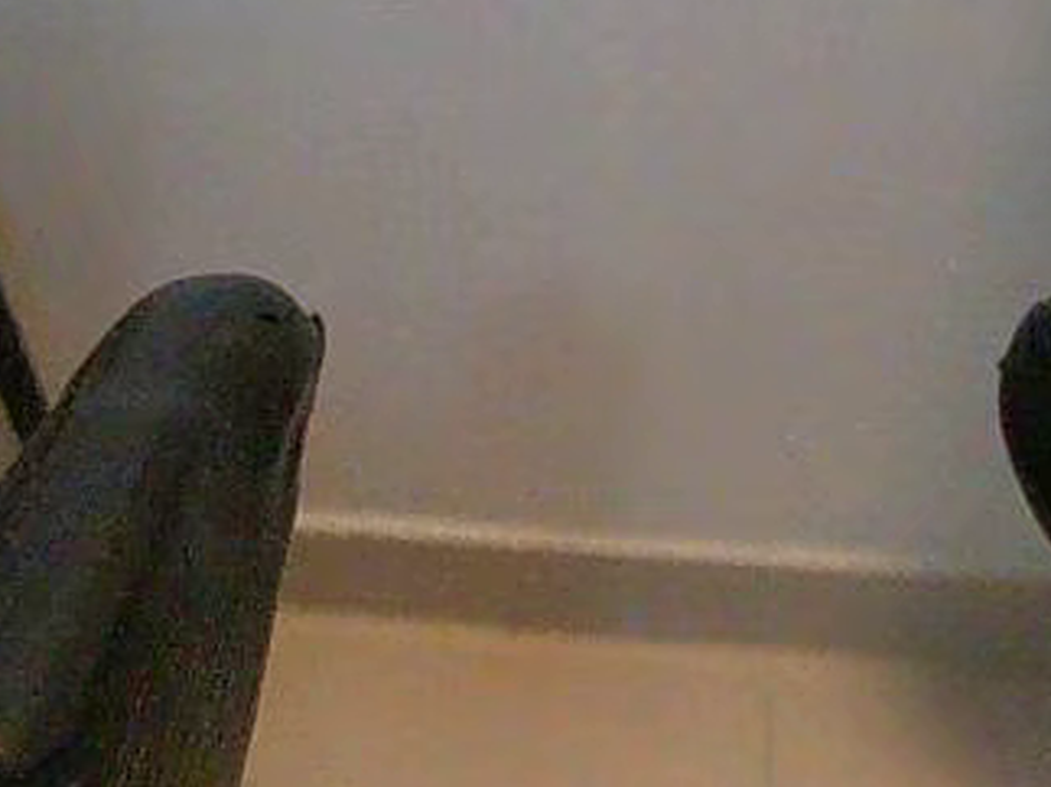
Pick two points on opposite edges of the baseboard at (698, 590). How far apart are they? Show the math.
True size ≈ 6.4 cm
Opposite edges: (695, 639), (702, 545)
Size in the image = √((702 - 695)² + (639 - 545)²) = 94 px
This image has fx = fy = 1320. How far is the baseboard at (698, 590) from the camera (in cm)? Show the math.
Depth = focal length · true size / size in the image = 1320 · 6.4 / 94 = 89.9 cm
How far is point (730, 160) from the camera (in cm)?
73.3
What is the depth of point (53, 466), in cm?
7.1
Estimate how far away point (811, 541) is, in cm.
89.9
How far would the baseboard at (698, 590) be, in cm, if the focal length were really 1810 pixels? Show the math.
Depth = focal length · true size / size in the image = 1810 · 6.4 / 94 = 123.2 cm
